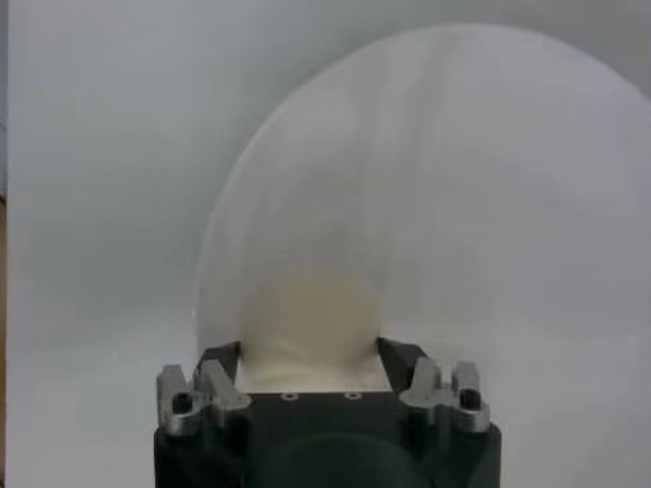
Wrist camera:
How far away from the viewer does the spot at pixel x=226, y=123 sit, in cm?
23.3
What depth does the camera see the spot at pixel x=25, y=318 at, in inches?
8.5
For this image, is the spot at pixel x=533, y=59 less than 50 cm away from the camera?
Yes
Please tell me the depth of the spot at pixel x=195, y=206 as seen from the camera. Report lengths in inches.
9.1
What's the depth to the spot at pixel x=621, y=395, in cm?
28.1
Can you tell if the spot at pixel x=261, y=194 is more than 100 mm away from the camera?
Yes
